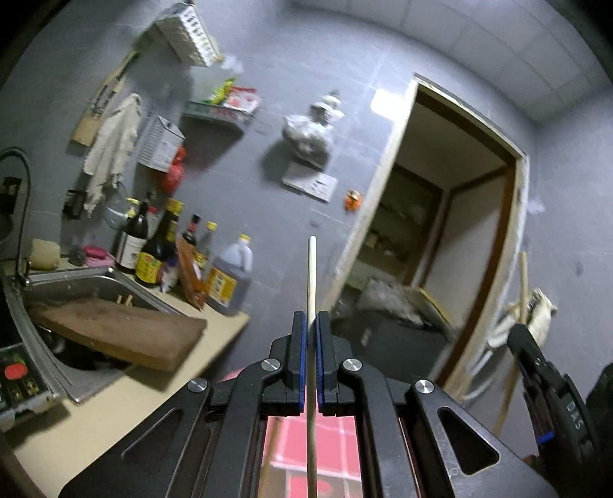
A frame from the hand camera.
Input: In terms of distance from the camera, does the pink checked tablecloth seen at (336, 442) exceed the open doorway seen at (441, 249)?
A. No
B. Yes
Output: A
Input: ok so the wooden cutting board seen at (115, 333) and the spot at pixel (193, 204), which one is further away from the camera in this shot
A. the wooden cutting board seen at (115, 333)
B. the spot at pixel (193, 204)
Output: B
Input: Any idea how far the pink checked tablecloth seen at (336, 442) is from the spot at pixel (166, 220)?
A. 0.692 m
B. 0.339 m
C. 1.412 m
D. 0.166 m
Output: A
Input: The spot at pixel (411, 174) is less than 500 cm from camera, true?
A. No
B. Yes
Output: B
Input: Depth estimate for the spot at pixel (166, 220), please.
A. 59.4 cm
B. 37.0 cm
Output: A
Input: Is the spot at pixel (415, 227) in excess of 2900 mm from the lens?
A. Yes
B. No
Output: B
